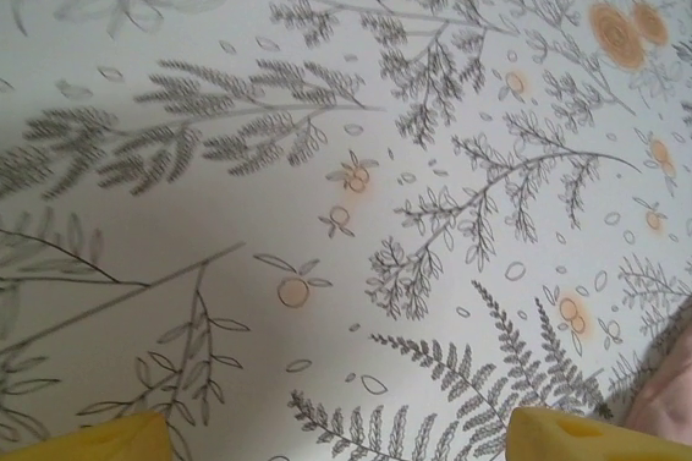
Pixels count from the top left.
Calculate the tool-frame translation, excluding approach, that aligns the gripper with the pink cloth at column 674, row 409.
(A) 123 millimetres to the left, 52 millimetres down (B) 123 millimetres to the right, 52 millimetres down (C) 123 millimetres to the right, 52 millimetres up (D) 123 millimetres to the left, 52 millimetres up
B

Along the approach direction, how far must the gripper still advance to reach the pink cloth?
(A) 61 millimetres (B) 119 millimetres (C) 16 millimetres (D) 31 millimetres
A

